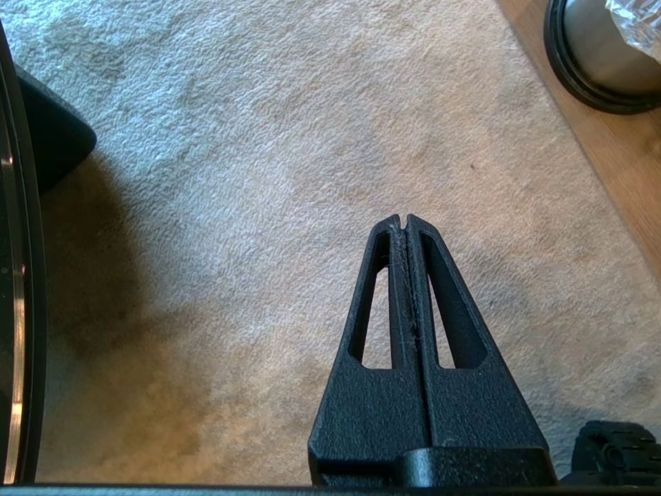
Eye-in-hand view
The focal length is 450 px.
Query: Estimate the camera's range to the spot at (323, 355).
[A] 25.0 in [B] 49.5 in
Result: [A]
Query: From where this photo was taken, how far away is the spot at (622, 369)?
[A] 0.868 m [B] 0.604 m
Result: [B]
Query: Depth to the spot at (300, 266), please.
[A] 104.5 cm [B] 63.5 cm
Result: [B]
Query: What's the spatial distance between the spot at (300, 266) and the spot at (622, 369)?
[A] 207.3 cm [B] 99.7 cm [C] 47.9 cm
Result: [C]
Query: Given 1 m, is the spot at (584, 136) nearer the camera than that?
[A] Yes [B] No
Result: [A]
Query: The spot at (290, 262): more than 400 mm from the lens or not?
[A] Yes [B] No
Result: [A]
